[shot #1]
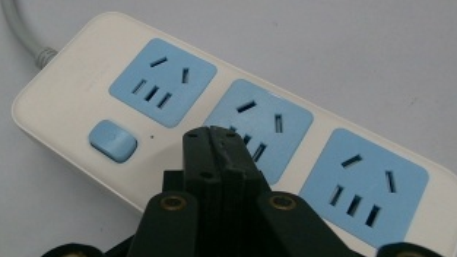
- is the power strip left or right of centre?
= left
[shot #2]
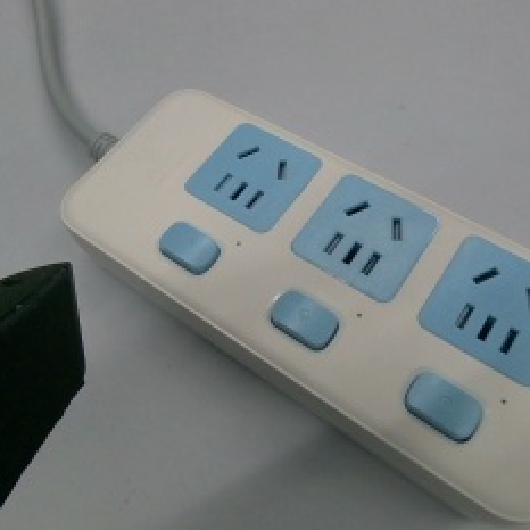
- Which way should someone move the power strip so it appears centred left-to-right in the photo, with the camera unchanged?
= left
